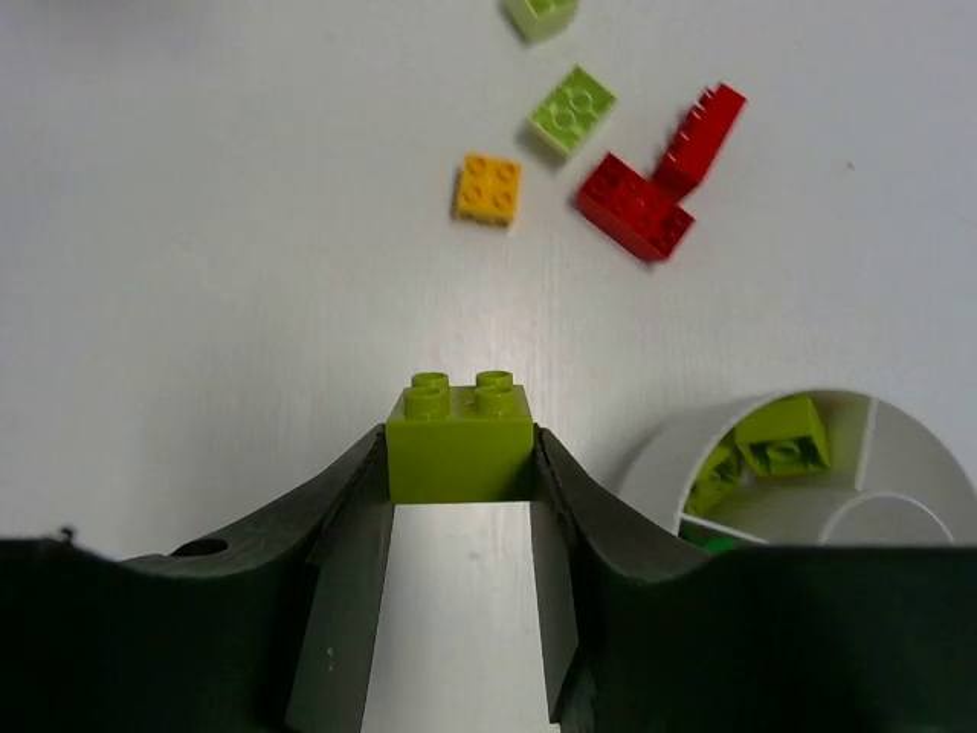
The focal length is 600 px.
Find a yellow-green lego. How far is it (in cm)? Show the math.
Location: (460, 442)
Edge pixels: (387, 439), (533, 435)
Size in the image = √((533 − 387)² + (439 − 435)²) = 146 px
Physical size ≈ 3.1 cm
Distance = focal length × physical size / size in the image = 600 × 3.1 / 146 = 12.7 cm
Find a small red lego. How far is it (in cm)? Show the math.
Location: (626, 205)
Edge pixels: (589, 176), (677, 244)
Size in the image = √((677 − 589)² + (244 − 176)²) = 111 px
Physical size ≈ 6.1 cm
Distance = focal length × physical size / size in the image = 600 × 6.1 / 111 = 33.0 cm
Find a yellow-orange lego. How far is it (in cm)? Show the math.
Location: (486, 199)
Edge pixels: (482, 221), (494, 160)
Size in the image = √((494 − 482)² + (221 − 160)²) = 62 px
Physical size ≈ 3.4 cm
Distance = focal length × physical size / size in the image = 600 × 3.4 / 62 = 32.9 cm
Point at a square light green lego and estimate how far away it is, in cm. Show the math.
Location: (574, 107)
Edge pixels: (551, 92), (591, 129)
Size in the image = √((591 − 551)² + (129 − 92)²) = 54 px
Physical size ≈ 3.1 cm
Distance = focal length × physical size / size in the image = 600 × 3.1 / 54 = 34.4 cm
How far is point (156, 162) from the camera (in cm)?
31.1
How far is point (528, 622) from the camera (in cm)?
30.7
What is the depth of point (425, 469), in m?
0.129
